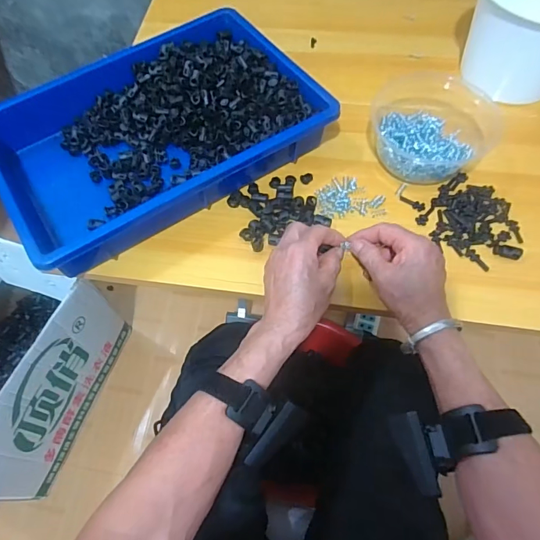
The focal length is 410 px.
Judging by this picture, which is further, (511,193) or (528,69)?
(528,69)

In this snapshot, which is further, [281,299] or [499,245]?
[499,245]

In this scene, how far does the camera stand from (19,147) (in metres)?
0.52

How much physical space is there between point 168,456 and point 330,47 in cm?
59.3

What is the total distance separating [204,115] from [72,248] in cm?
24.1

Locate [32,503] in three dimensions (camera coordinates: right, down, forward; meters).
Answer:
(-0.496, 0.485, 0.789)

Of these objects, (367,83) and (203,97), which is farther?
(367,83)

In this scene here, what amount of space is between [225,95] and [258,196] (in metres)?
0.14

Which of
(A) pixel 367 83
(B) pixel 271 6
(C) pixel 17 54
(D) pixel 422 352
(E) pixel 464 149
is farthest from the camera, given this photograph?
(C) pixel 17 54

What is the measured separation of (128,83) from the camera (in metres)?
0.55

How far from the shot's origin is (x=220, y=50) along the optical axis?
1.796ft

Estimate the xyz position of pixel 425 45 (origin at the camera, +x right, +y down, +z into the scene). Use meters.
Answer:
(0.220, -0.320, 0.634)

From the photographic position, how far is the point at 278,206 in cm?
47.5

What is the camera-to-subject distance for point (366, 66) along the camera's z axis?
608 millimetres

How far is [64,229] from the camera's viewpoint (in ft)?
1.55

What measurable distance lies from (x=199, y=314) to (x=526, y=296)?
0.70m

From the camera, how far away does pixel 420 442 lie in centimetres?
34.8

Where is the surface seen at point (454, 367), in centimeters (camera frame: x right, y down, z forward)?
(15.0, 8.2, 34.4)

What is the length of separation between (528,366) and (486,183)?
0.64 meters

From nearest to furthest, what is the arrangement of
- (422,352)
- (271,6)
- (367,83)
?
(422,352)
(367,83)
(271,6)

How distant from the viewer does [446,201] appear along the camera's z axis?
19.24 inches

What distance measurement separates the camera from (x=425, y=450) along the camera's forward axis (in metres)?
0.34

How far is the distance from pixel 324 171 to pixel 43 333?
507mm
